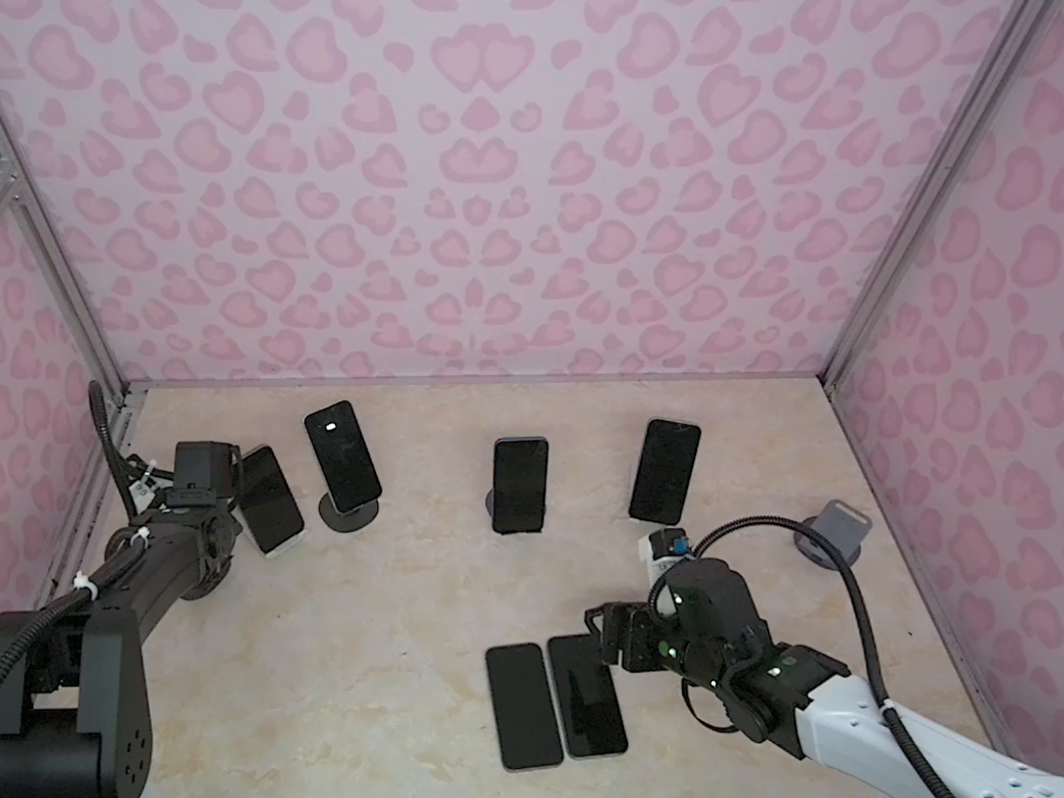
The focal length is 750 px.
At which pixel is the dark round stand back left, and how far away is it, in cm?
(352, 521), 104.4 cm
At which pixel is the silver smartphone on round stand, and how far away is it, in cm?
(335, 434), 97.4 cm
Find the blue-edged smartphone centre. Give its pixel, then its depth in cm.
(520, 464), 97.6 cm
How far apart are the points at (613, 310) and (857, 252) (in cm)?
35.3
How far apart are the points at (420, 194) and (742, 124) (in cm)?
41.9
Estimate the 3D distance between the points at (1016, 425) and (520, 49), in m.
0.745
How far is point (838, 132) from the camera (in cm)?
95.5
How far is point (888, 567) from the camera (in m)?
1.024
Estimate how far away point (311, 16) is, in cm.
84.8
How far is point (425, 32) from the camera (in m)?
0.864
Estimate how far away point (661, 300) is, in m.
1.155
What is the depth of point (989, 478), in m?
0.953
